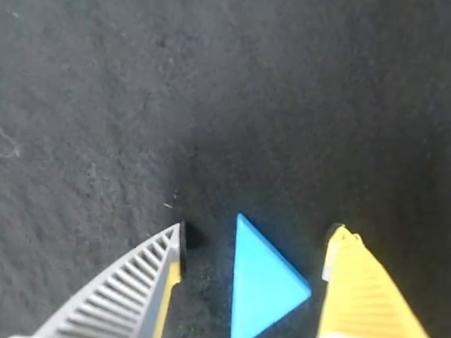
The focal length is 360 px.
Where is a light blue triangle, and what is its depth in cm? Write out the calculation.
Location: (262, 283)
Edges: (233, 282), (309, 286)
Size in pixels = sqrt((309 - 233)^2 + (286 - 282)^2) = 76 px
Physical size: about 2.3 cm
Distance from the camera = focal length * physical size / size in pixels = 360 * 2.3 / 76 = 10.9 cm
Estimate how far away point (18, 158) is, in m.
0.105
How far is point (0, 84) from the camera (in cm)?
9.9
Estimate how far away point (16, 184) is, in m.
0.108
